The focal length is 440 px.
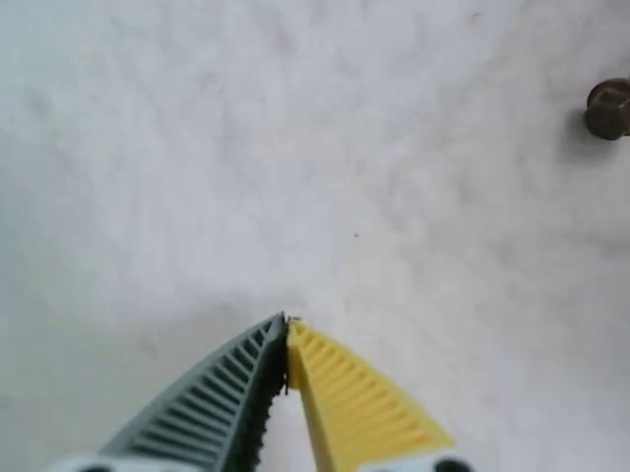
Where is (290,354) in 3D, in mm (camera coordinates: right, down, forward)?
(-7, 31, 118)

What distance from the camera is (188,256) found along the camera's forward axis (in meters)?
0.144

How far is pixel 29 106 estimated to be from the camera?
0.155 metres

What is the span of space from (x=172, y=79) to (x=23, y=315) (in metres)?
0.092

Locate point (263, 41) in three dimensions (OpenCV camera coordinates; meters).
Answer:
(-0.018, -0.066, 0.151)

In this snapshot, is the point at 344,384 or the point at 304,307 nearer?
the point at 344,384

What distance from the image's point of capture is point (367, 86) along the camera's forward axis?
0.146 metres

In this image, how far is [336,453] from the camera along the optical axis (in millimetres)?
82

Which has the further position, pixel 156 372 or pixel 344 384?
pixel 156 372

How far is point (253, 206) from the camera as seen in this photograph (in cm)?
14.5

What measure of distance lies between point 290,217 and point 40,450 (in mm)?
108

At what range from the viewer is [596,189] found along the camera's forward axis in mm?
138

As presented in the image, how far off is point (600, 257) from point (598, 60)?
6.3 centimetres

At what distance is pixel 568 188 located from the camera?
13.8 cm

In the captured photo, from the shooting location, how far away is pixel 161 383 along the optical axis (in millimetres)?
140

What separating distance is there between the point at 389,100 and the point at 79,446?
147 millimetres

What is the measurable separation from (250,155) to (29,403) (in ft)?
0.350

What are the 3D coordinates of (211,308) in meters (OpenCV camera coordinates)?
(-0.034, 0.023, 0.142)

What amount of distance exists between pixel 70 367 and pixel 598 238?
0.170 metres

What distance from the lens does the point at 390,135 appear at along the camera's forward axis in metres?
0.144

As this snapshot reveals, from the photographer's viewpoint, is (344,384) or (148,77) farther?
(148,77)
